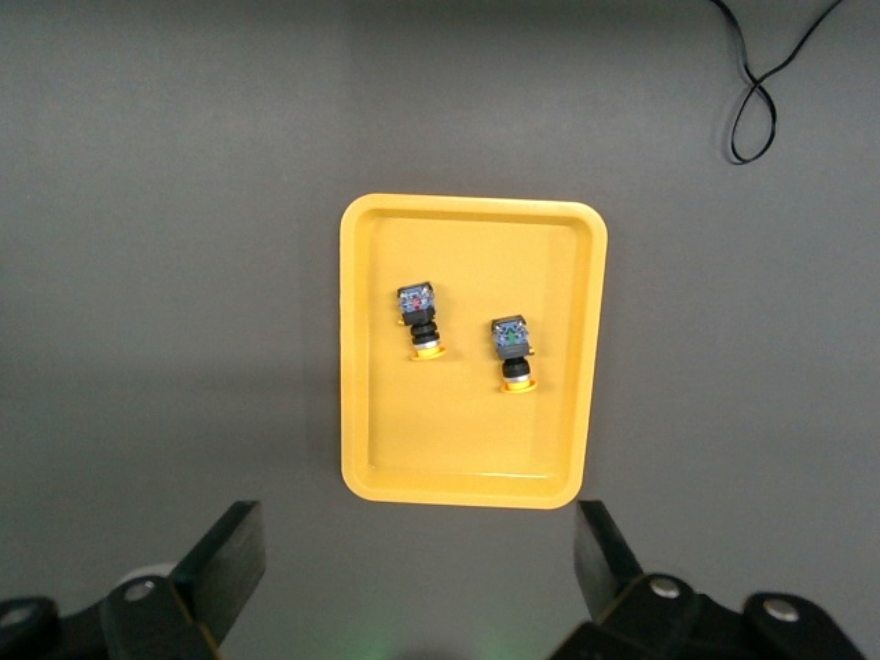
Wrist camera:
* **the yellow tray width across:** 10 in
* **depth reading for the yellow tray:** 24 in
